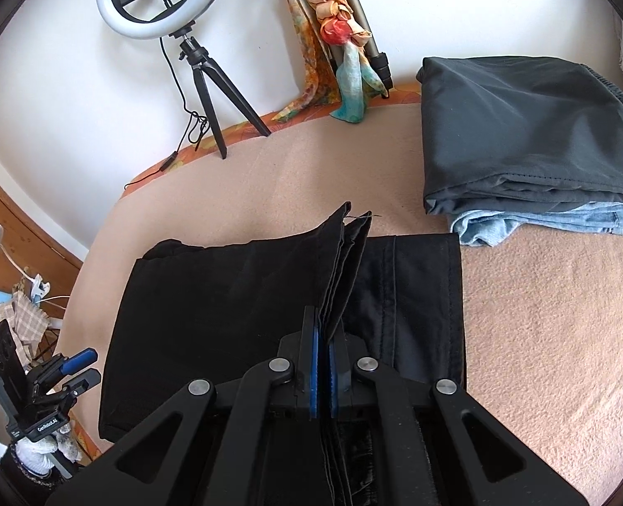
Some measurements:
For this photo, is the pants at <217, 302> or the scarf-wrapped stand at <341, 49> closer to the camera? The pants.
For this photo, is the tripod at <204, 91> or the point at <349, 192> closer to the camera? The point at <349, 192>.
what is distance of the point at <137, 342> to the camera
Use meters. Around 0.219 m.
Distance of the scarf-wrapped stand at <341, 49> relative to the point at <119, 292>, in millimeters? Around 465 mm.
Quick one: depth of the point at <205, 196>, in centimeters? Around 33.8 cm.
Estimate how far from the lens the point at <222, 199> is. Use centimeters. Around 31.6 cm.
